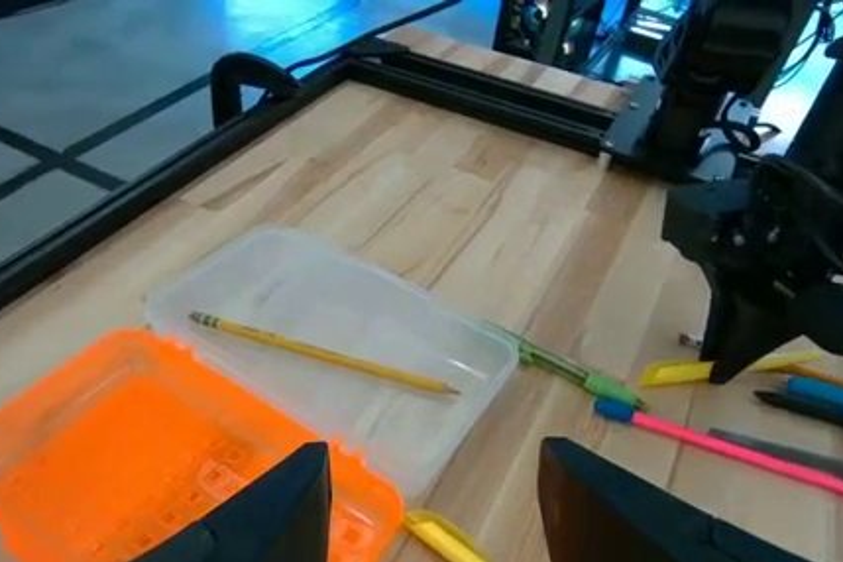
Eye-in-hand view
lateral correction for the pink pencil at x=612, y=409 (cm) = 13.7 to the right
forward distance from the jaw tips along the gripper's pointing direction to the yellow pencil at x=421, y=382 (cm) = 29.0
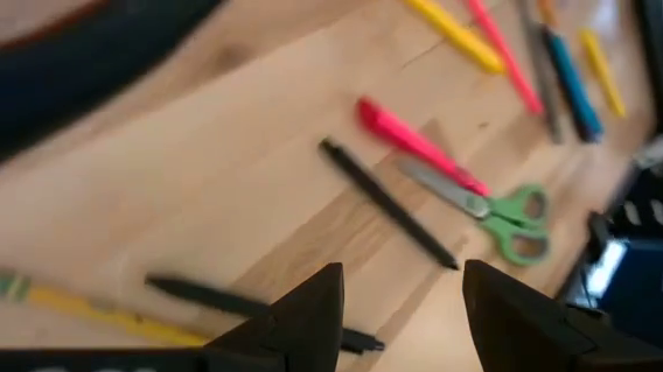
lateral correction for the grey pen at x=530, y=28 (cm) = 13.8 to the right
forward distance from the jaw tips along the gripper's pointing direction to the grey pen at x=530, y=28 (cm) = 29.9
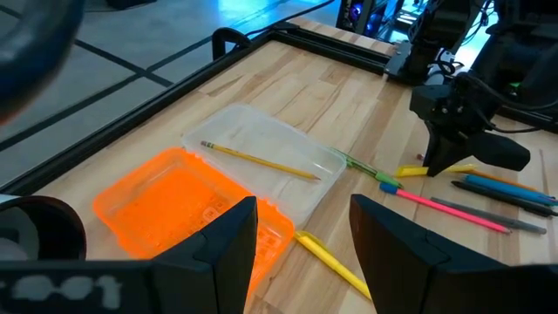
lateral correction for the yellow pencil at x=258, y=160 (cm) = 4.5 to the left
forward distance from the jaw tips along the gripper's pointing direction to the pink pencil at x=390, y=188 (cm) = 27.7
